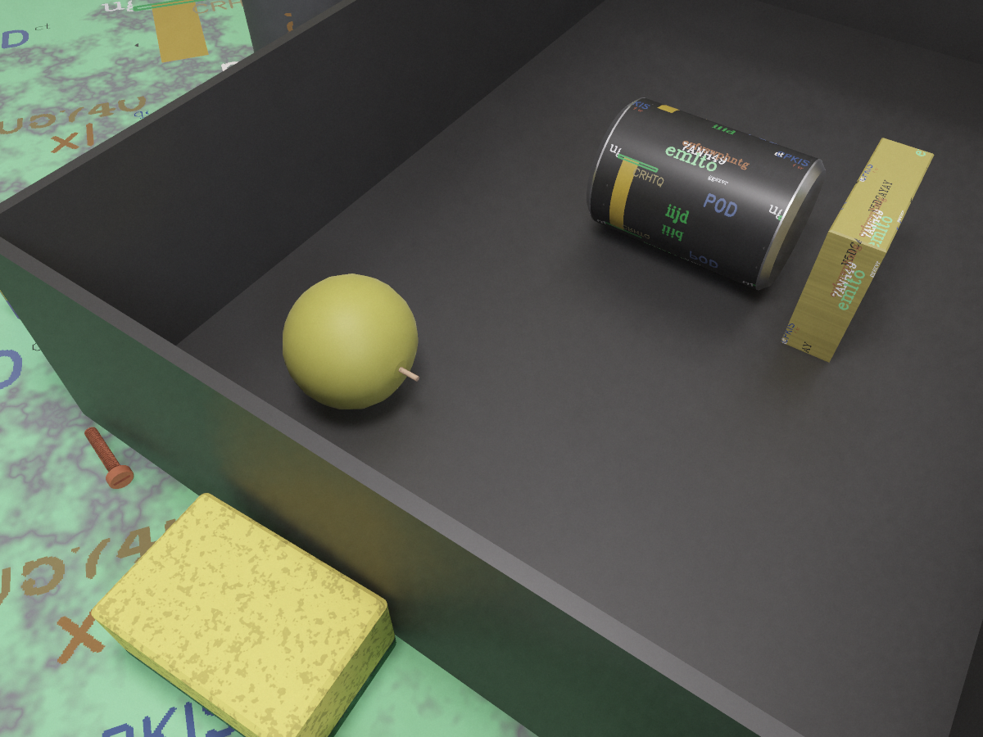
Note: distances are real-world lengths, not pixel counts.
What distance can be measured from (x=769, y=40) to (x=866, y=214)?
1.049 feet

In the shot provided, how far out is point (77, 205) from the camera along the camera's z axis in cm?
33.2

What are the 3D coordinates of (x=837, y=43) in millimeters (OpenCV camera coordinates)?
(272, -255, 619)

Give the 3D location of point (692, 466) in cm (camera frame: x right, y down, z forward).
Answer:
(9.5, 4.6, 37.1)

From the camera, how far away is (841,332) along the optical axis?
0.39 meters

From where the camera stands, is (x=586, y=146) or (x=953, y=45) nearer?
(x=586, y=146)

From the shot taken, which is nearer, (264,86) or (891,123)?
(264,86)

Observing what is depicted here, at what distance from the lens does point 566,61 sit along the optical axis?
60.1cm

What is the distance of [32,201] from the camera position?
1.030 feet

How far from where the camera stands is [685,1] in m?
0.66

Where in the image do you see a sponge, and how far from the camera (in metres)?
(249, 625), 0.283 metres

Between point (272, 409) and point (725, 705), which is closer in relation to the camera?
point (725, 705)

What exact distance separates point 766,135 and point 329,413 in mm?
357

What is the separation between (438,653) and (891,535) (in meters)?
0.20

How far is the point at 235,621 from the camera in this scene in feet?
0.93

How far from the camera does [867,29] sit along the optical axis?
63.0 centimetres

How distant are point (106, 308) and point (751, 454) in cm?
28.3

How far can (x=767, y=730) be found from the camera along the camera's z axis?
0.19 meters
